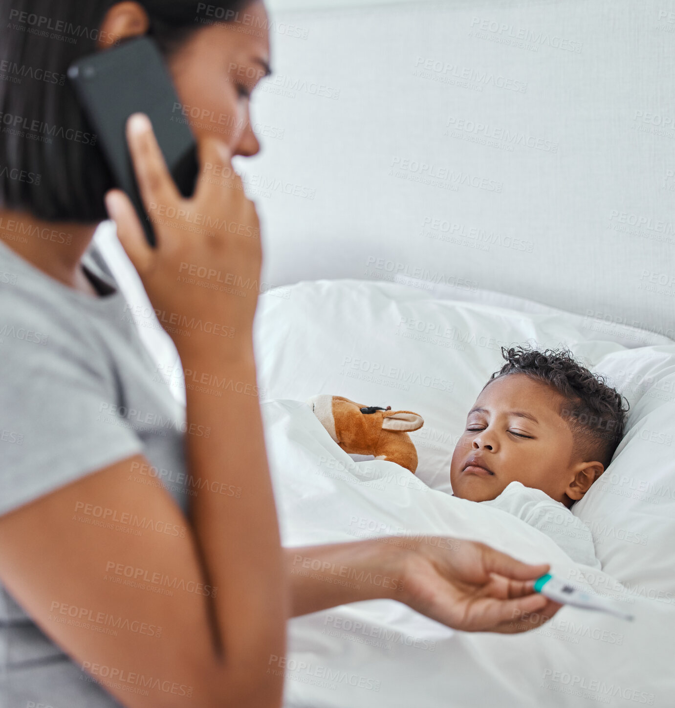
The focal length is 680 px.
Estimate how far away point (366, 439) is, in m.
1.033
